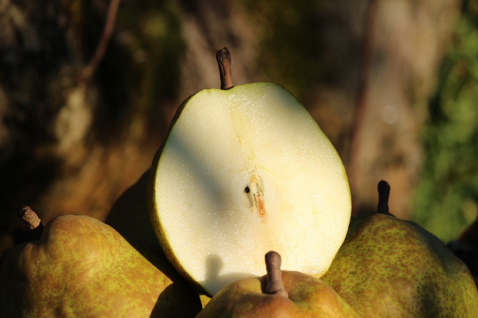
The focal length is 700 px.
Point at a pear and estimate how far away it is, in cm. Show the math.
Location: (246, 187)
Edges: (227, 52), (257, 275)
Size in the image = √((257 − 227)² + (275 − 52)²) = 225 px
Physical size ≈ 9.5 cm
Depth = focal length × physical size / size in the image = 700 × 9.5 / 225 = 29.6 cm
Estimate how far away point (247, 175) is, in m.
0.297
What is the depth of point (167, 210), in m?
0.283
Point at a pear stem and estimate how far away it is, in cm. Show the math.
Location: (274, 275)
Edges: (270, 251), (277, 295)
Size in the image = √((277 − 270)² + (295 − 251)²) = 45 px
Physical size ≈ 1.6 cm
Depth = focal length × physical size / size in the image = 700 × 1.6 / 45 = 24.9 cm
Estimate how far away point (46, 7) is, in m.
0.440
